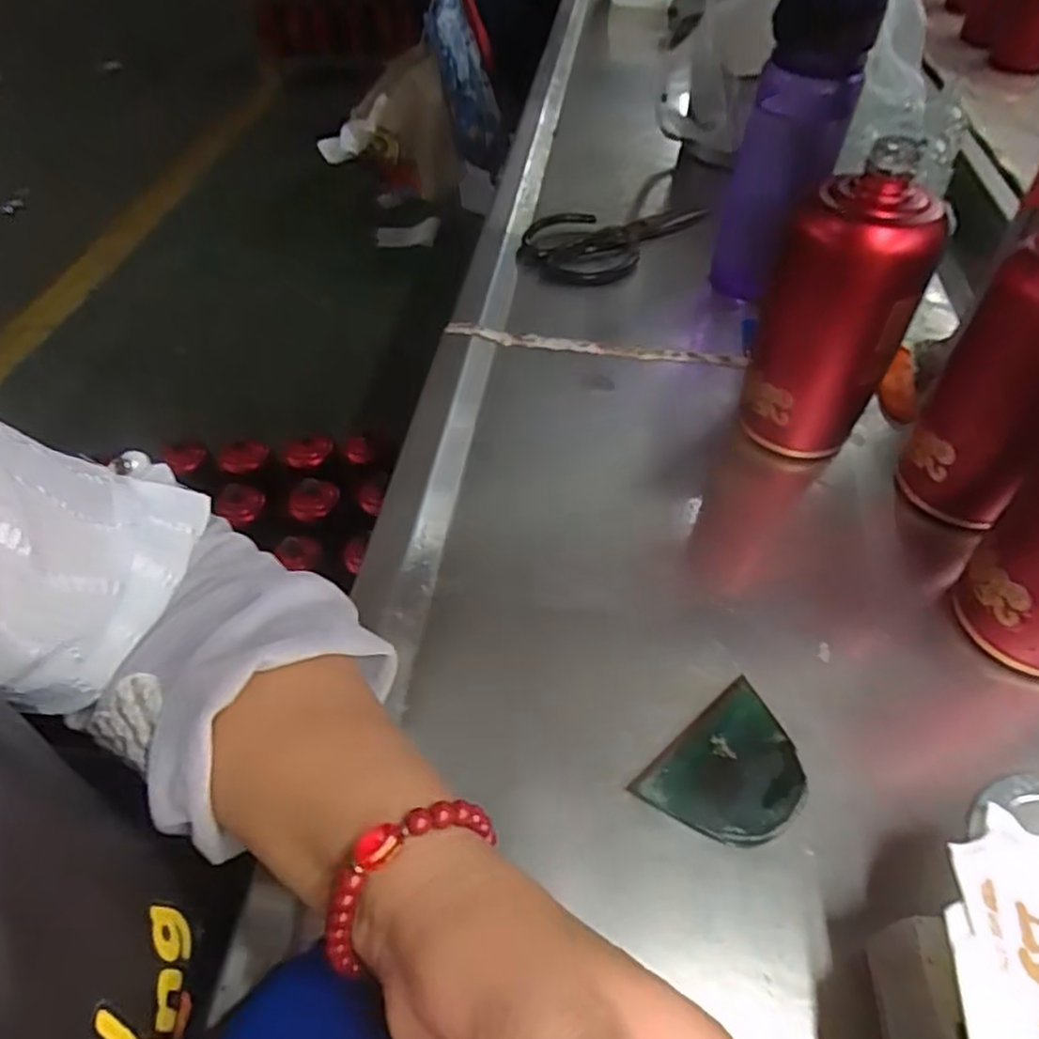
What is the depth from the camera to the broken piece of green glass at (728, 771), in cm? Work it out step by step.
Opposite edges: (747, 681), (633, 795)
Actual size across the view ≈ 7.6 cm
Size in pixels = √((747 − 633)² + (795 − 681)²) = 161 px
Focal length ≈ 710 px
Distance from the camera = focal length × actual size ÷ size in pixels = 710 × 7.6 ÷ 161 = 33.5 cm
